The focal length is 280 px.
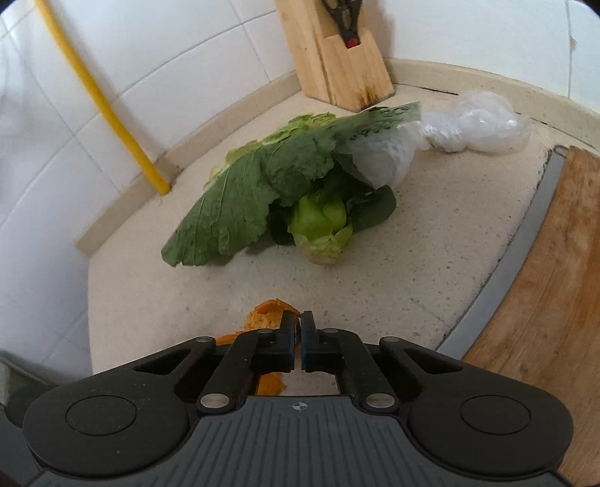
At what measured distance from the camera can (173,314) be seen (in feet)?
0.764

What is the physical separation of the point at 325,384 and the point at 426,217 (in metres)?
0.143

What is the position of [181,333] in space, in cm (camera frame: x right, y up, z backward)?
(-9.9, -6.6, -21.5)

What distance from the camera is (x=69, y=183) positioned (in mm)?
337

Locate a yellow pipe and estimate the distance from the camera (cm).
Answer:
(109, 109), 30.1 cm

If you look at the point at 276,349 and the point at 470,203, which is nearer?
the point at 276,349

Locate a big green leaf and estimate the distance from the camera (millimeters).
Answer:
(240, 195), 186 millimeters

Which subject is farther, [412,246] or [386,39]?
[386,39]

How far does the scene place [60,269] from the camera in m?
0.380

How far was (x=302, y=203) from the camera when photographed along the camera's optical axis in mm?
183

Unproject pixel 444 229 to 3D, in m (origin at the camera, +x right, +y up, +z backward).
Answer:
(0.106, 0.018, -0.187)

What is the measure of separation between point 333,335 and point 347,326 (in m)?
0.078

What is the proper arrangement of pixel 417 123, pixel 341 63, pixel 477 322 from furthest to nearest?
pixel 341 63 > pixel 417 123 > pixel 477 322

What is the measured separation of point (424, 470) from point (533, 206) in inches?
8.40

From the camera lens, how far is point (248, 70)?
1.363 ft

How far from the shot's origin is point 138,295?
0.271m

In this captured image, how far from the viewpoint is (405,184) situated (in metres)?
0.229

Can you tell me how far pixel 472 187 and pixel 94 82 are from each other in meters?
0.485

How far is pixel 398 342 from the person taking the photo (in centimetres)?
8.8

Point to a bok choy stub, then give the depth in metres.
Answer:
(323, 225), 0.184 metres
